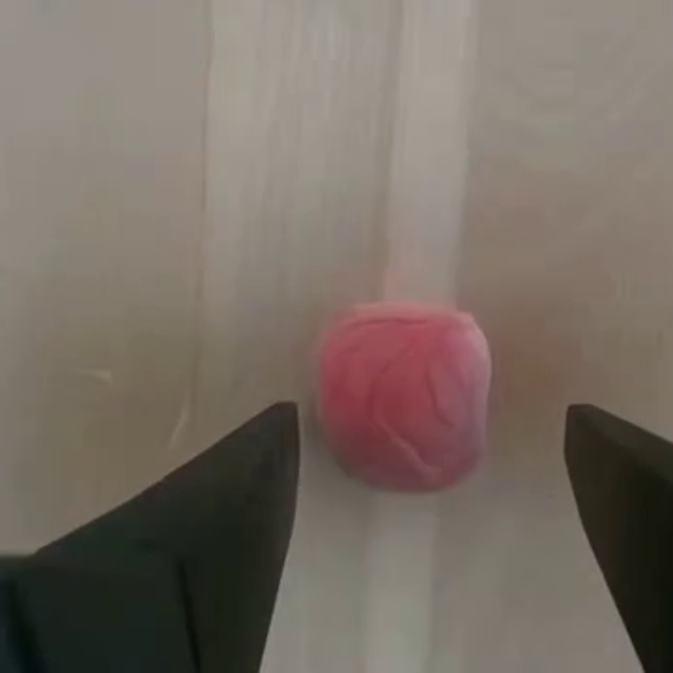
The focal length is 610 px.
Which gripper-frame move puts the fingers right at the small round pink-red toy fruit in cm?
-> 0.3 centimeters to the left, then 0.9 centimeters up, then 0.2 centimeters back.
